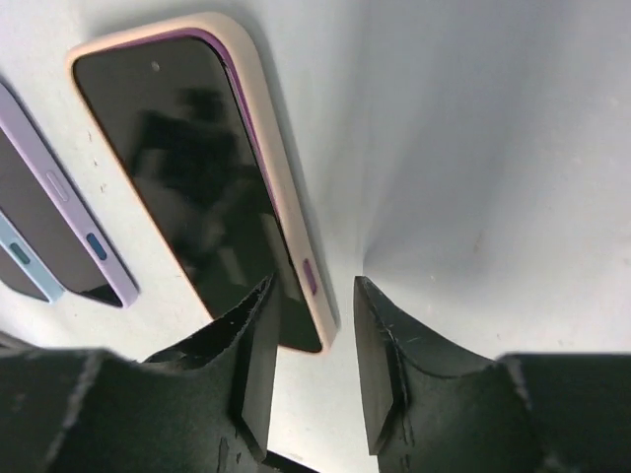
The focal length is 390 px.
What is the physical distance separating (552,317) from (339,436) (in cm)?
18.7

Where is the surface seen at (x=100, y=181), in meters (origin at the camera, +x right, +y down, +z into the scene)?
(-0.109, -0.028, 0.190)

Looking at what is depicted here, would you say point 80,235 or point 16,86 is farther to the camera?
point 80,235

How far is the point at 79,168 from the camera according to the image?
19.0 centimetres

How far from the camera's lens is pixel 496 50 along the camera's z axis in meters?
0.086

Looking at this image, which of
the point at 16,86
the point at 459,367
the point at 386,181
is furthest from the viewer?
the point at 16,86

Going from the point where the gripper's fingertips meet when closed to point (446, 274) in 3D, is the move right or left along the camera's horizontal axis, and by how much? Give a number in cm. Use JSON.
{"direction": "right", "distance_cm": 4.5}

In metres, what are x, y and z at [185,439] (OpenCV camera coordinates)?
(-0.019, 0.029, 0.056)

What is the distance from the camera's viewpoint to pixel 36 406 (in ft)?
0.104

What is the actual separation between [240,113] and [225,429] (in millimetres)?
87

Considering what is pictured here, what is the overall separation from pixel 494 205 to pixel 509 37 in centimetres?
4.4

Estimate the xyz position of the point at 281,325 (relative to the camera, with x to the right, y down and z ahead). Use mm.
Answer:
(-18, 41, 182)

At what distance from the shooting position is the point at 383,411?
0.085 metres

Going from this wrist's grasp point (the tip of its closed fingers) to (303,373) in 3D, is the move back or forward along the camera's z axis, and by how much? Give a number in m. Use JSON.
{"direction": "forward", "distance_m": 0.078}

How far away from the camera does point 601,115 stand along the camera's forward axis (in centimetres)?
8.6

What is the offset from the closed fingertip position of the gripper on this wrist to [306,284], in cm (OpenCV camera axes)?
(-0.4, 0.1, 0.6)

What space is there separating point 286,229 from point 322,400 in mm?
145

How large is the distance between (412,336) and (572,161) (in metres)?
0.059

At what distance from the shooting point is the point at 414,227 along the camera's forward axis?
4.99 inches

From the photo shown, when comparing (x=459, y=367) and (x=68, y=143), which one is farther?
(x=68, y=143)

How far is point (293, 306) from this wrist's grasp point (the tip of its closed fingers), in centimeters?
2.4

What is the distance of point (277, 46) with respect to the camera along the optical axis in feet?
0.352

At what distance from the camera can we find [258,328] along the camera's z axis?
0.327 ft

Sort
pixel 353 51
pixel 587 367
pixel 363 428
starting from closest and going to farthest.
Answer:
pixel 587 367, pixel 353 51, pixel 363 428

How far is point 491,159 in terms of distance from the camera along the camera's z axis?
102 millimetres

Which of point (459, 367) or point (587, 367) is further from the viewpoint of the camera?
point (459, 367)

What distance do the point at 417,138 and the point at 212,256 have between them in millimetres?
105
